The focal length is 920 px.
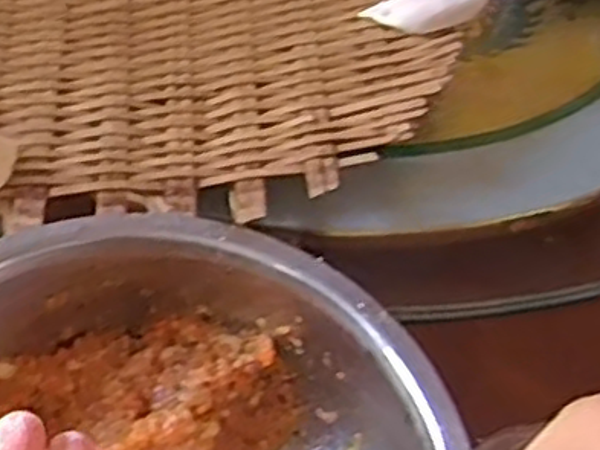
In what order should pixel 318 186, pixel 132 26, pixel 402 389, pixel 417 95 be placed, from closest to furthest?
1. pixel 402 389
2. pixel 318 186
3. pixel 417 95
4. pixel 132 26

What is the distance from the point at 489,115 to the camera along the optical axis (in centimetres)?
55.0

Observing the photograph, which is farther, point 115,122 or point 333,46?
point 333,46

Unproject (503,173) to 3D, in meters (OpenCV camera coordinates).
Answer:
(0.110, -0.028, 0.508)

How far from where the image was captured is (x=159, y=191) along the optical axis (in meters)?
0.43

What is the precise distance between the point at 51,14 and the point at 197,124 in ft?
0.44

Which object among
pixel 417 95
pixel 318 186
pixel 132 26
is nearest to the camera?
pixel 318 186

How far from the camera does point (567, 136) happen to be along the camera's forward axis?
1.746ft

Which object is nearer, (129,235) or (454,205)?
(129,235)

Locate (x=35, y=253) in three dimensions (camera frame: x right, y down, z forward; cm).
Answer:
(-10.8, 1.2, 37.0)

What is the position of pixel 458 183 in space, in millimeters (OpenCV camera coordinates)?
(85, -22, 498)

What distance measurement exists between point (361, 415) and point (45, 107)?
0.23m

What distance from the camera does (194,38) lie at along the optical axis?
52.6 cm

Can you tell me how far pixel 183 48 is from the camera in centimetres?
51.9

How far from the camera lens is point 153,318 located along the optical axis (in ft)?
1.34

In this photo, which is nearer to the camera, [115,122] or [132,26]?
[115,122]

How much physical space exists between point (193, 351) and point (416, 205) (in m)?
0.15

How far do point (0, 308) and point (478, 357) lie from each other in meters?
0.23

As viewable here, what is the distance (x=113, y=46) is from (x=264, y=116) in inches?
4.20

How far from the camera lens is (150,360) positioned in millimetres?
393

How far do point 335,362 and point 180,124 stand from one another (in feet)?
0.53

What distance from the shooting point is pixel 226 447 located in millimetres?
388

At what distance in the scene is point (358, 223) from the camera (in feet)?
1.54
